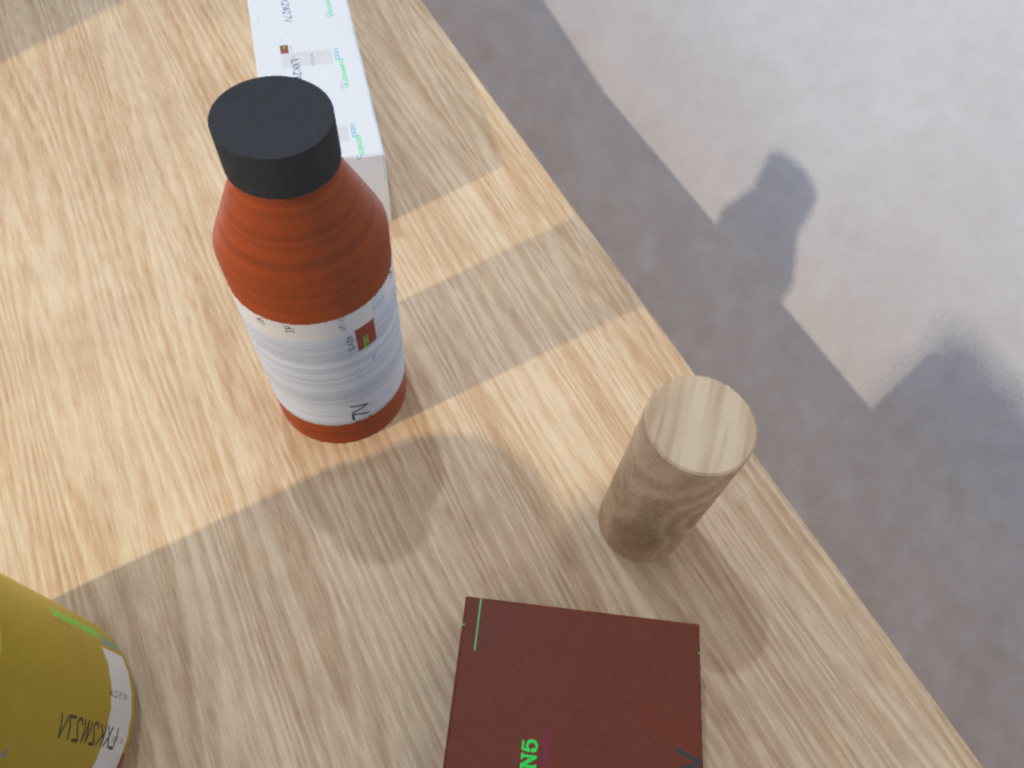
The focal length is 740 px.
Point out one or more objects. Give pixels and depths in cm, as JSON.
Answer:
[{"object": "bottle", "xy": [307, 260], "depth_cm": 19.6}]

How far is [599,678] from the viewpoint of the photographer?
0.215m

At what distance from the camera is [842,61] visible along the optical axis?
32.3 cm

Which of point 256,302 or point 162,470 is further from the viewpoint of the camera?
point 162,470

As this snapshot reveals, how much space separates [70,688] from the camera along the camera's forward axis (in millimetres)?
187

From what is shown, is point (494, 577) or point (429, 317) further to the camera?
point (429, 317)

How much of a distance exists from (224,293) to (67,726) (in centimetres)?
17.7

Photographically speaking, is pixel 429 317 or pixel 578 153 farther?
pixel 578 153

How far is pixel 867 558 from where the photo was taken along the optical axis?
437 millimetres

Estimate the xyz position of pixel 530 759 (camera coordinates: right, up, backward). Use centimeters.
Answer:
(0.5, -10.4, -20.3)

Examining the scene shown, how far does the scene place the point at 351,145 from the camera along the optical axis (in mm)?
304

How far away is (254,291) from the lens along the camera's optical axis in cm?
20.2

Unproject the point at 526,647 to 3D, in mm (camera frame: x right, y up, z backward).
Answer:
(4, -78, -218)

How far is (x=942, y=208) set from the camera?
30.6cm

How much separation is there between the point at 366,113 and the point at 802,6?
201mm

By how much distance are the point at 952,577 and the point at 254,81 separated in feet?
1.289

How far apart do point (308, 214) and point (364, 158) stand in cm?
12.4

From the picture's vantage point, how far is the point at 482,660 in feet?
0.708
